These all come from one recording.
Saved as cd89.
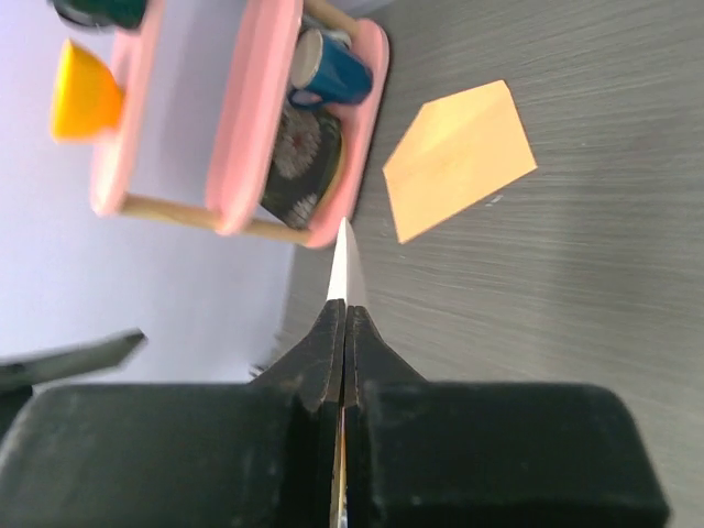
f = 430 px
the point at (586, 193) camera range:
43.6 cm
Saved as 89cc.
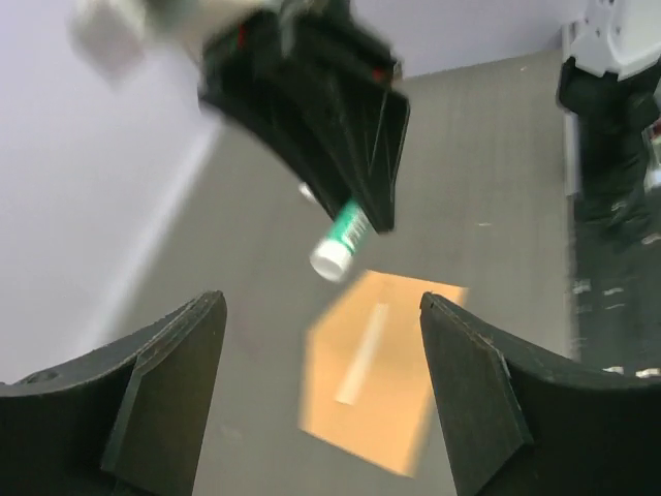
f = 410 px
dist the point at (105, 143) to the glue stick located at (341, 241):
70.5 cm
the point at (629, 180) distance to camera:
46.8 cm
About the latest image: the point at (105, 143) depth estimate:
74.3 cm
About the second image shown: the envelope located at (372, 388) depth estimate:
45.7 cm
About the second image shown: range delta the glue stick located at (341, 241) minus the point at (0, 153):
-38.6 cm
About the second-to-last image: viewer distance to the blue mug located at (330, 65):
60.8 cm
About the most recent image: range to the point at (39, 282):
64.6 cm
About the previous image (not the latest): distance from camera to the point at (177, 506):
2.9 cm
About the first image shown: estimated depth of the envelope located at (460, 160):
56.4 cm
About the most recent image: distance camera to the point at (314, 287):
56.9 cm
